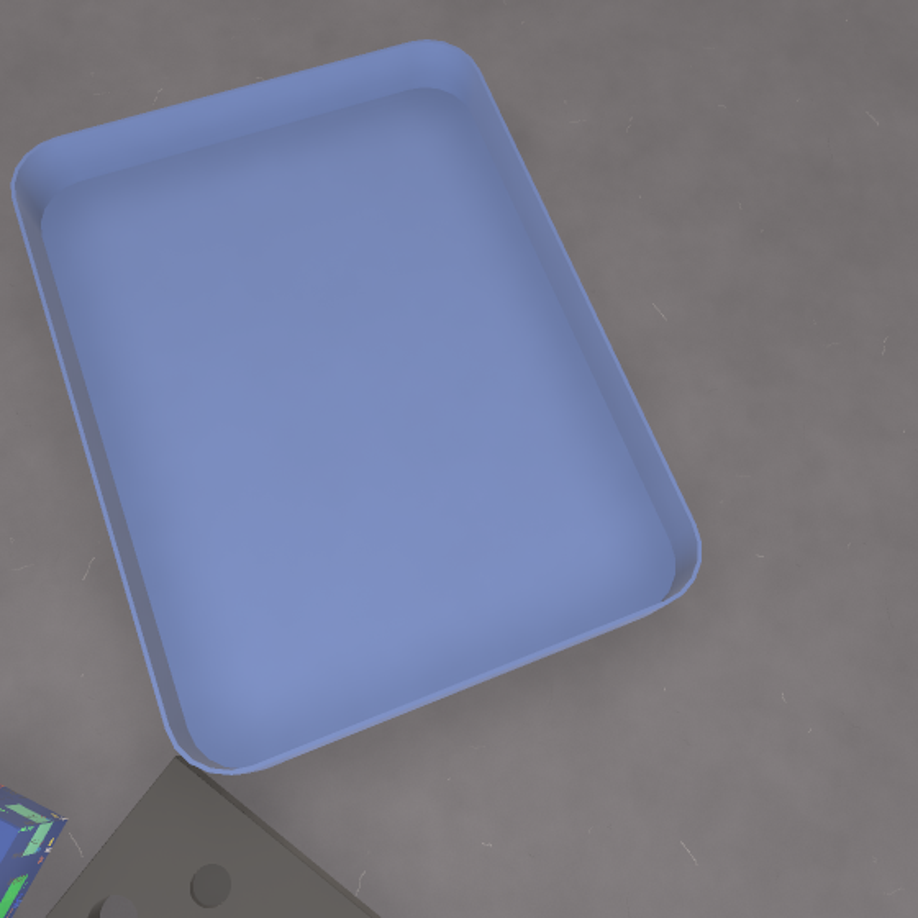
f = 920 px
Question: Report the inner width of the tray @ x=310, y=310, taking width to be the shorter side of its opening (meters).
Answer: 0.28

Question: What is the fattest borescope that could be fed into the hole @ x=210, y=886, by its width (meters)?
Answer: 0.02

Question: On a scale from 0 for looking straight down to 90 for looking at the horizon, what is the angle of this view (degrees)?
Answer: 18

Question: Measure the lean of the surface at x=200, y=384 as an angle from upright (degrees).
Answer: 90

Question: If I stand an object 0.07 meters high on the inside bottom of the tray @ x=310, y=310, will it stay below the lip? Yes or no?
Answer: No.

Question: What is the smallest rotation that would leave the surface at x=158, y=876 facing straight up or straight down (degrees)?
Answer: 0

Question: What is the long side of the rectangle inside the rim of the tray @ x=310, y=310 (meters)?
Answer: 0.37

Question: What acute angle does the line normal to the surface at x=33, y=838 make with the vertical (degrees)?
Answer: 90

